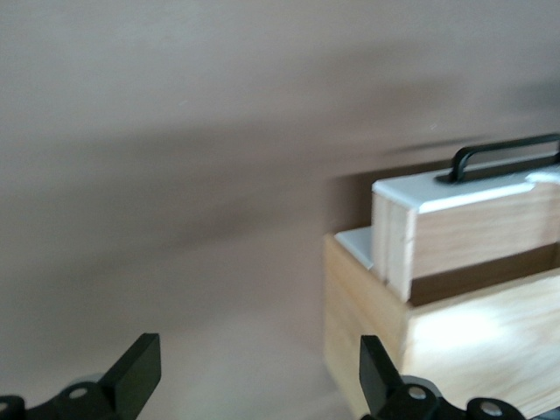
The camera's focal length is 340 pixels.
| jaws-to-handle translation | right 0.194 metres; up 0.105 metres; forward 0.188 metres |
